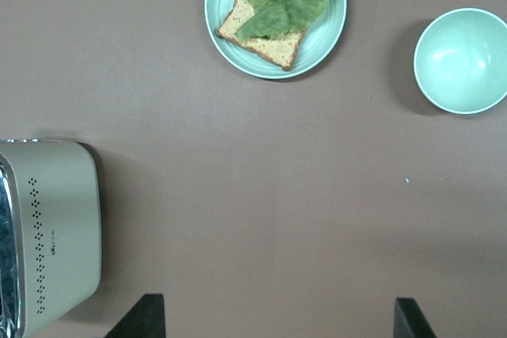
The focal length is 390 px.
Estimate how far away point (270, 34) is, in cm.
53.2
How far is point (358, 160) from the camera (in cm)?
57.8
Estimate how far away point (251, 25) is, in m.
0.53
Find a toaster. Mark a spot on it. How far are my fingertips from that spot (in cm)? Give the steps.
Where the fingertips would meet: at (280, 318), depth ~ 16.4 cm
Toaster: at (40, 232), depth ~ 47.1 cm
Ahead = object depth - fingertip depth = 47.1 - 16.4 = 30.7 cm
Right of the fingertips ~ -31.1 cm
Down from the fingertips ~ 1.3 cm
Straight-line distance = sqrt(ahead**2 + right**2 + down**2) = sqrt(30.7**2 + (-31.1)**2 + 1.3**2) = 43.7 cm
